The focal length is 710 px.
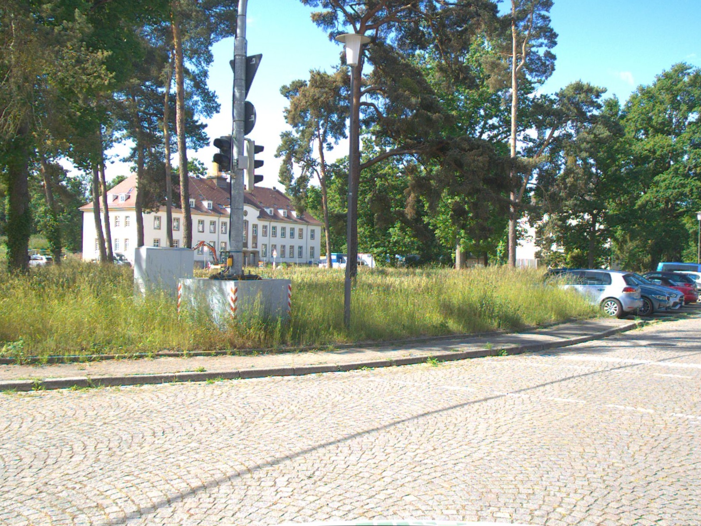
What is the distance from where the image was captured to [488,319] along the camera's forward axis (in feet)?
50.3

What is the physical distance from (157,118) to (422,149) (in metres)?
40.0

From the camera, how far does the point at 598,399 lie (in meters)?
7.97

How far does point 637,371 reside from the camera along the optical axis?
10.3 metres

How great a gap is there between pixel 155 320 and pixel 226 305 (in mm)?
1142

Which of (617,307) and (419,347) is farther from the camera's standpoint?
(617,307)

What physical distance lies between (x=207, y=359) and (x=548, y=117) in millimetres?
64383

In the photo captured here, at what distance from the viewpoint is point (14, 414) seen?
706cm

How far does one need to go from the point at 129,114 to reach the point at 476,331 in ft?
163

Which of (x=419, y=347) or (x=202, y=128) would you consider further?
(x=202, y=128)

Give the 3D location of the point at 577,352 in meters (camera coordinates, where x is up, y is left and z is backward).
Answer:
(-1.56, -4.17, -12.89)

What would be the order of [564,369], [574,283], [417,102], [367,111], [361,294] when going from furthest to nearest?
[367,111]
[417,102]
[574,283]
[361,294]
[564,369]

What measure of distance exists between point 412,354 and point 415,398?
12.2 ft

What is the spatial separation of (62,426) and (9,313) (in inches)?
193

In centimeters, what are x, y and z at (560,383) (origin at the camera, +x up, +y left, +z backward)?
(-150, -274, -915)

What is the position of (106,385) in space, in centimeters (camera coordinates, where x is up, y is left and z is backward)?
(-145, 305, -896)

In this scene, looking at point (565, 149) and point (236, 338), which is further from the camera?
point (565, 149)

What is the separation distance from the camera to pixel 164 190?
61.9m

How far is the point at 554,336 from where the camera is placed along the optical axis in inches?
584

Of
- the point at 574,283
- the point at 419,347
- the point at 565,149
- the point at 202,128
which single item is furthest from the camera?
the point at 565,149

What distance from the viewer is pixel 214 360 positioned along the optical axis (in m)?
10.6

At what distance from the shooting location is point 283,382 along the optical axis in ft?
30.1

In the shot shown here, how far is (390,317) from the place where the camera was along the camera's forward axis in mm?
13886
